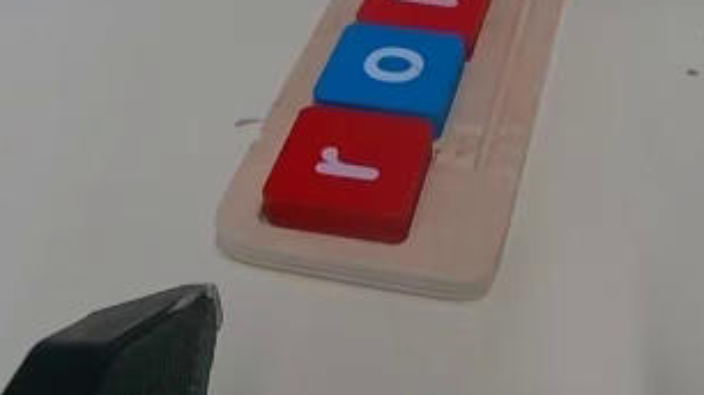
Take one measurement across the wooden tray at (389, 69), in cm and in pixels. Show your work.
Actual size ≈ 6.4 cm
Edge pixels: (305, 49), (538, 106)
Size in the image = sqrt((538 - 305)^2 + (106 - 49)^2) = 240 px
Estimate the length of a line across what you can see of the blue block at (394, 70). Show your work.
Actual size ≈ 3.3 cm
Edge pixels: (331, 54), (456, 86)
Size in the image = sqrt((456 - 331)^2 + (86 - 54)^2) = 129 px
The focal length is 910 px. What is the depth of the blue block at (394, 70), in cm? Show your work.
Distance from the camera = focal length * actual size / size in the image = 910 * 3.3 / 129 = 23.3 cm
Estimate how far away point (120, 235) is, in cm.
19.8
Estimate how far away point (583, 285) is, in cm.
19.3
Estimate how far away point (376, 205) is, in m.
0.19
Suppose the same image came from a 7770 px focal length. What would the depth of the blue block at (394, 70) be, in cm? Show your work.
Distance from the camera = focal length * actual size / size in the image = 7770 * 3.3 / 129 = 198.8 cm
